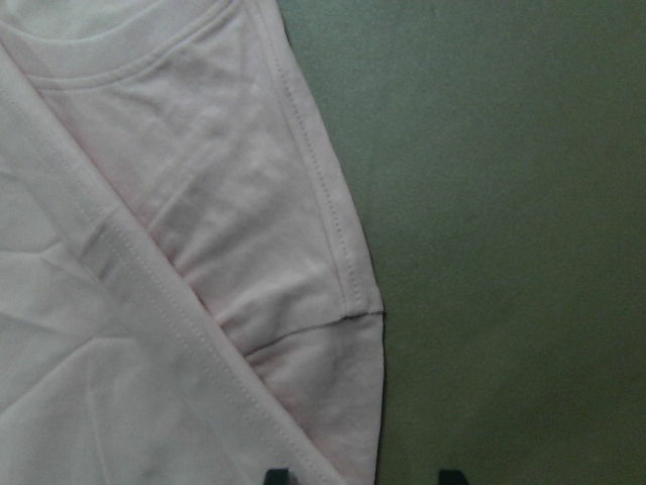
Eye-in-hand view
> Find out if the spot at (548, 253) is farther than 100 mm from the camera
Yes
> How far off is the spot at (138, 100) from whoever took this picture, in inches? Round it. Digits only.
7
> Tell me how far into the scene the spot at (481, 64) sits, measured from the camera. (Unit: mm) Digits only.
158
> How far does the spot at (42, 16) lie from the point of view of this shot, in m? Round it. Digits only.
0.19
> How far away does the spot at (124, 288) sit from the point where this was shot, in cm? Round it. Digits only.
17
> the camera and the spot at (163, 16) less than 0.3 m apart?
Yes
